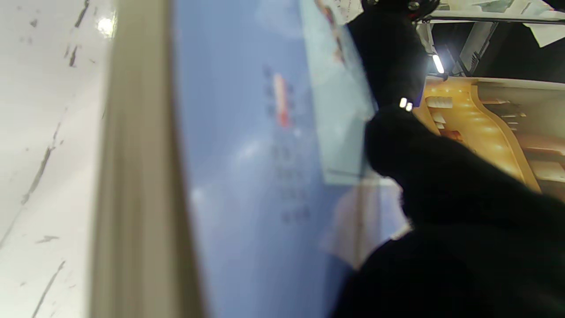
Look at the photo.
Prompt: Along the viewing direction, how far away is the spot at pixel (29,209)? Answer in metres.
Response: The spot at pixel (29,209) sits about 0.154 metres away.

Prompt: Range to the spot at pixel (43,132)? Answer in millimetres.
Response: Maybe 157 millimetres.

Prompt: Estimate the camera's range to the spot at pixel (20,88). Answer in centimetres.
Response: Estimated at 14.0 centimetres.

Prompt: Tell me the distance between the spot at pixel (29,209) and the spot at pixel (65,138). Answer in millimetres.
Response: ~52 millimetres

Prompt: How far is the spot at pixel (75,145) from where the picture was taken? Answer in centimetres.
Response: 17.9 centimetres.

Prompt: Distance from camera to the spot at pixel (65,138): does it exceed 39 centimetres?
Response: No.

